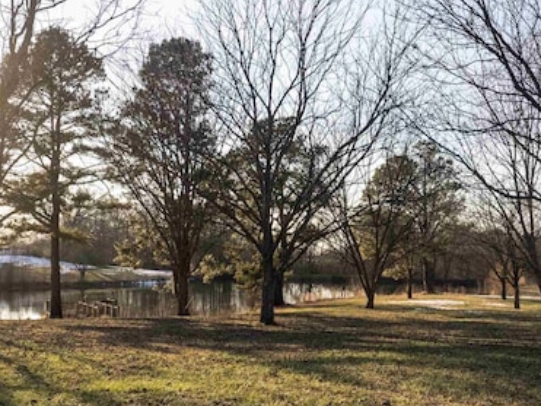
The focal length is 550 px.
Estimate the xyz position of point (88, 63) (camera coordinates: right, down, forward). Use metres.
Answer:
(-3.18, -2.42, 9.58)

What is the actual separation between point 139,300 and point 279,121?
19730 mm

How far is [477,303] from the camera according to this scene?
85.2ft

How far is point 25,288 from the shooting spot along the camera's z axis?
1496 inches

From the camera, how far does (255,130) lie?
1397cm

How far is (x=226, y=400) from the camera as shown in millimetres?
5419

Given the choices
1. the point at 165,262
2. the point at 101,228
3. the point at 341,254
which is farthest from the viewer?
the point at 101,228

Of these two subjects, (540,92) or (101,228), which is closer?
(540,92)

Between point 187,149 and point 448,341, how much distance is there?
790cm

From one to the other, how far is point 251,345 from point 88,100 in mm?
10394

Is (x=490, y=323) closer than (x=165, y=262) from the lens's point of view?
Yes

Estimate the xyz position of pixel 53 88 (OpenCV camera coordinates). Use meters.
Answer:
(-5.55, -2.92, 13.99)

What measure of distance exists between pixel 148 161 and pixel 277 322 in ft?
22.7

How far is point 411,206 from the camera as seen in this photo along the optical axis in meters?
23.4

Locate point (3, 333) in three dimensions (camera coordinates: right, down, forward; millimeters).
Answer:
(-5193, 2538, 10438)

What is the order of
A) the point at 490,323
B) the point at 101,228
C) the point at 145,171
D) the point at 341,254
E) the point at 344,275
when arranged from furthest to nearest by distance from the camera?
the point at 344,275 > the point at 101,228 > the point at 341,254 > the point at 145,171 > the point at 490,323

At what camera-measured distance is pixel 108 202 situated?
18.0 metres

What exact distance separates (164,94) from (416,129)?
301 inches

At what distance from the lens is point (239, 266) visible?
24526mm

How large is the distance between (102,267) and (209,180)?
35798 mm

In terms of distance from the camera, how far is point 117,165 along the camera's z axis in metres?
17.5

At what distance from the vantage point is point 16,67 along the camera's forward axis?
7.05 m
